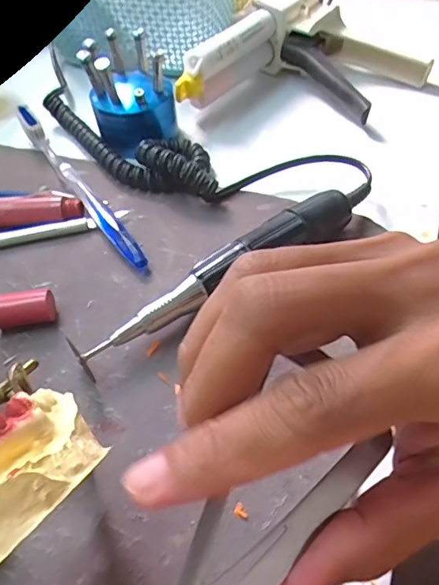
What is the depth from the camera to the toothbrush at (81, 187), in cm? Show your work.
Edge pixels: (17, 111), (146, 271)
Physical size across the line of sight ≈ 13.7 cm
Size in the image = √((146 - 17)² + (271 - 111)²) = 206 px
Focal length ≈ 510 px
Distance = focal length × physical size / size in the image = 510 × 13.7 / 206 = 33.9 cm
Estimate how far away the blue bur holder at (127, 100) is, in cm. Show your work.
Edge pixels: (111, 27), (145, 140)
Physical size across the line of sight ≈ 8.5 cm
Size in the image = √((145 - 111)² + (140 - 27)²) = 118 px
Distance = focal length × physical size / size in the image = 510 × 8.5 / 118 = 36.7 cm
